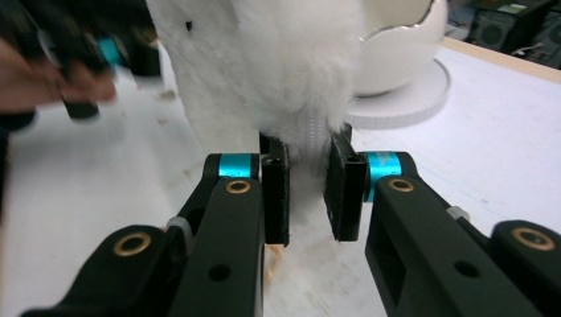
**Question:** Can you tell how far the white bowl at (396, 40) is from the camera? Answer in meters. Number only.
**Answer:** 0.217

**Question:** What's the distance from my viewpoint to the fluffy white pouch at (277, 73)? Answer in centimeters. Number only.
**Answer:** 9.6

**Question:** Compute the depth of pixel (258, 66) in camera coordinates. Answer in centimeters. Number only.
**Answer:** 9.6

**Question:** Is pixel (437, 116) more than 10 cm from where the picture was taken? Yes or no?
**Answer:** Yes.

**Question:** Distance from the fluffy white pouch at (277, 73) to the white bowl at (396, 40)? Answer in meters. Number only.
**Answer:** 0.163

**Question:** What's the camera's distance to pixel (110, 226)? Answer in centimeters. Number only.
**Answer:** 21.8

